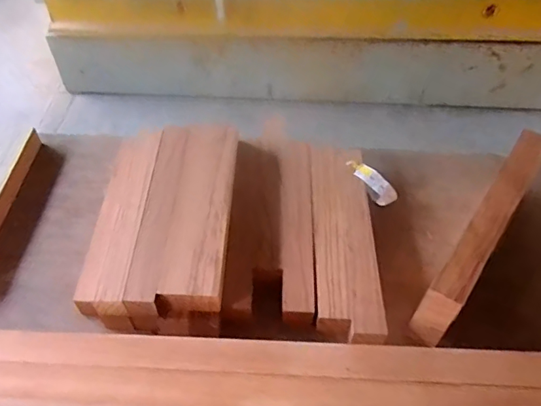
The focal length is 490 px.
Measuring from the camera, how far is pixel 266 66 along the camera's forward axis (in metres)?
2.081

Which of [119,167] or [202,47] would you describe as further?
[202,47]

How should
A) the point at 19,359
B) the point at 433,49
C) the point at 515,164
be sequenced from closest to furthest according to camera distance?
the point at 19,359 < the point at 515,164 < the point at 433,49

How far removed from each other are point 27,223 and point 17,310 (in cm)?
20.5

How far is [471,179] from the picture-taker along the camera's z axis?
3.033 feet

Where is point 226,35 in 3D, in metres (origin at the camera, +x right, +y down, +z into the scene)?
(-0.187, -0.681, 1.997)

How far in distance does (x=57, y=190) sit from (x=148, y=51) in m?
1.416

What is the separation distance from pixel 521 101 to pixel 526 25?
297 mm

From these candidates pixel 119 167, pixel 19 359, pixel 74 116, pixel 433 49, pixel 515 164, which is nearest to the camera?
pixel 19 359

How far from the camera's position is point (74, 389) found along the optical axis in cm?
58.5

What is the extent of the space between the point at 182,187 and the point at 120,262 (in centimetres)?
17.0

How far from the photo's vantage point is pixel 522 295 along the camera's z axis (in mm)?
812

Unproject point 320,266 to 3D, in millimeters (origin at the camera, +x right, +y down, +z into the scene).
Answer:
(76, 99, 765)

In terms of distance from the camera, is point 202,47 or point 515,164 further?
point 202,47

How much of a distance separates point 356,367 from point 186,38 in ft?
5.789

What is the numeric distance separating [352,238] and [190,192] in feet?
0.908

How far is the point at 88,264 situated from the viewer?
0.737 metres

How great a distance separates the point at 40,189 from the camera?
0.945 meters

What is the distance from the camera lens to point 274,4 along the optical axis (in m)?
1.914

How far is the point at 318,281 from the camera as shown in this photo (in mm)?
746

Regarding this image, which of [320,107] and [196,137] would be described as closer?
[196,137]

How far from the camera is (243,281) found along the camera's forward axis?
0.757 metres

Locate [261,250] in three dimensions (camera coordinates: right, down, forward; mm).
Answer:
(-16, 78, 795)
